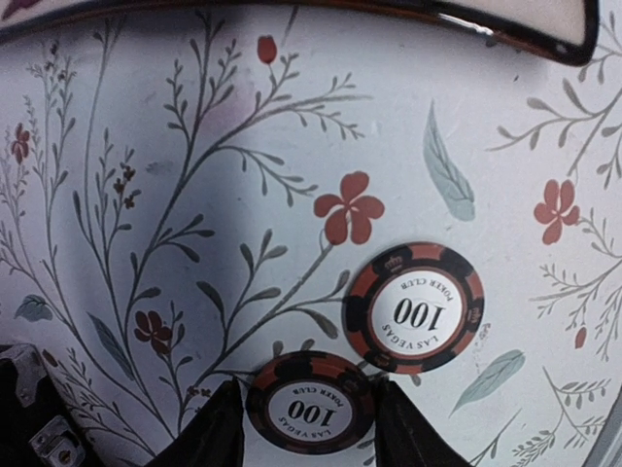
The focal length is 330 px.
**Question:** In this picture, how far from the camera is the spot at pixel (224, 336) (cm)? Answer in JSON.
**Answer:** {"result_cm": 9.5}

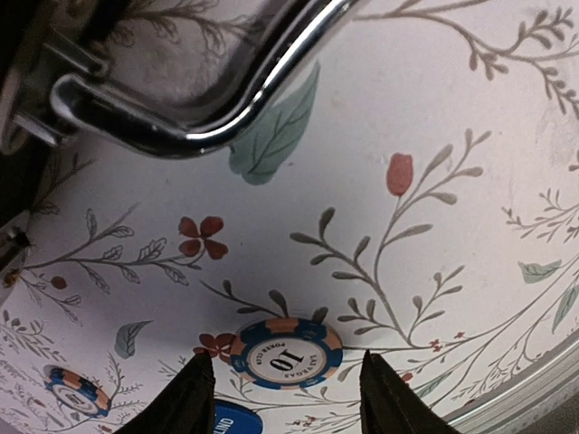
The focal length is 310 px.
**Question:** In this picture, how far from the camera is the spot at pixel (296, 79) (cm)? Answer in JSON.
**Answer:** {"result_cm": 6.3}

